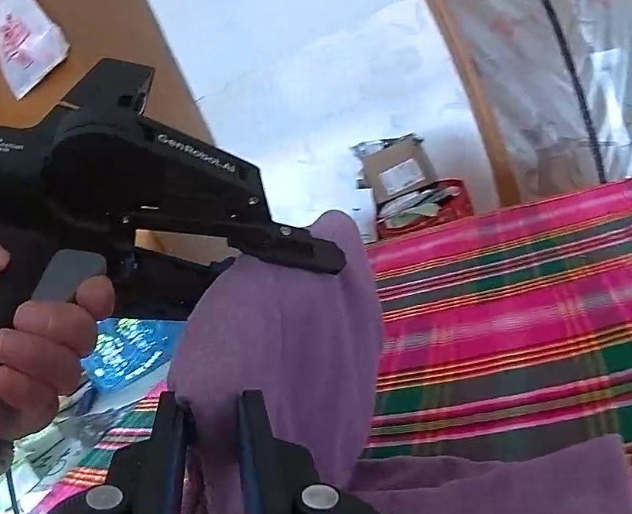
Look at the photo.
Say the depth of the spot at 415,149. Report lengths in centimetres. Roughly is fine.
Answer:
149 cm
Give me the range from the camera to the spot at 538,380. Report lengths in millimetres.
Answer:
353 mm
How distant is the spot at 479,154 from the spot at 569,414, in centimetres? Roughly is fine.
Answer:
135 cm
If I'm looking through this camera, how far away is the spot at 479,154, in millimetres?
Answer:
1517 mm
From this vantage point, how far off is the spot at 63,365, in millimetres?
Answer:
145 mm
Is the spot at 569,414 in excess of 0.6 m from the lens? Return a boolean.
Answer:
false
